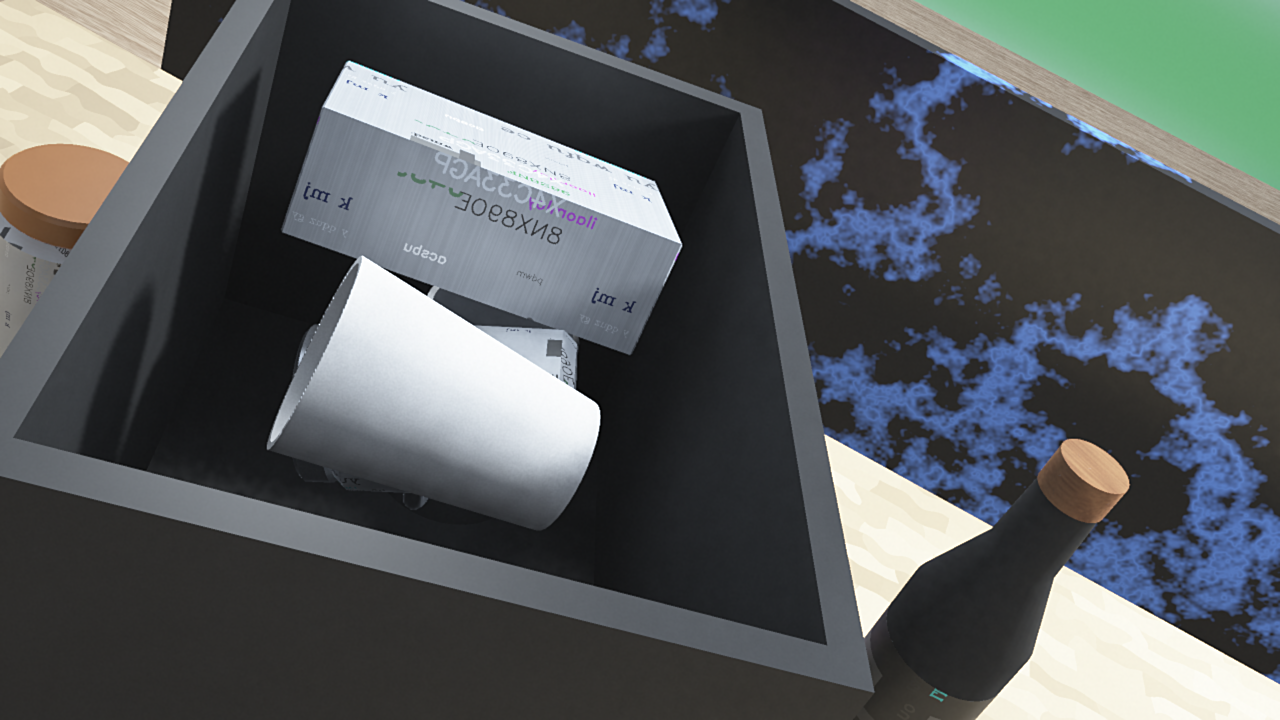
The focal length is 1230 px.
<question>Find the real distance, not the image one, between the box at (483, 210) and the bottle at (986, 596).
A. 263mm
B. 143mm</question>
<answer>A</answer>
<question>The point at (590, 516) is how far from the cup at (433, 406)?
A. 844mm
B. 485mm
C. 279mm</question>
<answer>C</answer>
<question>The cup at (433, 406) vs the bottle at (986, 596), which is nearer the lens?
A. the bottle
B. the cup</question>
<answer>B</answer>
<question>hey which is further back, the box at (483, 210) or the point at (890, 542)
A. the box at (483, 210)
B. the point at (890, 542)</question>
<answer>B</answer>
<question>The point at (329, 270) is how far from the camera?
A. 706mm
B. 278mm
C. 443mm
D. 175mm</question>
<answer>A</answer>
